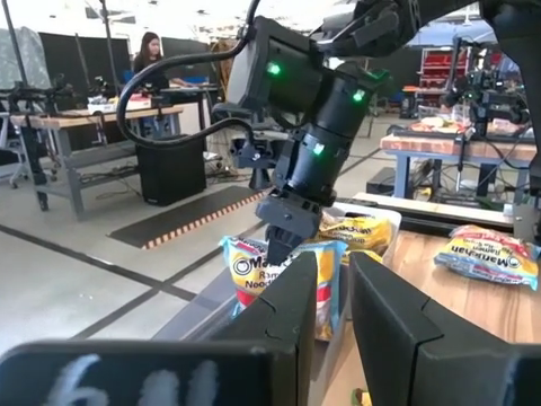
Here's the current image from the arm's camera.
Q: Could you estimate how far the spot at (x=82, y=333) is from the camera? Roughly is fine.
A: Approximately 6 ft.
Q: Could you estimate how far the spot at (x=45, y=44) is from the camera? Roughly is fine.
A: Approximately 13 ft.
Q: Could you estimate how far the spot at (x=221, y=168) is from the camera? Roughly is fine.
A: Approximately 15 ft.
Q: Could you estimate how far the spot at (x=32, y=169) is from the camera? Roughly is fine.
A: Approximately 12 ft.
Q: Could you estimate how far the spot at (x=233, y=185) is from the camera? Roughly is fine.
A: Approximately 13 ft.
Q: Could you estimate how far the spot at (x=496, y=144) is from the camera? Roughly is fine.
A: Approximately 5 ft.
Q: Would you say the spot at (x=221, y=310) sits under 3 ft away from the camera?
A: Yes.
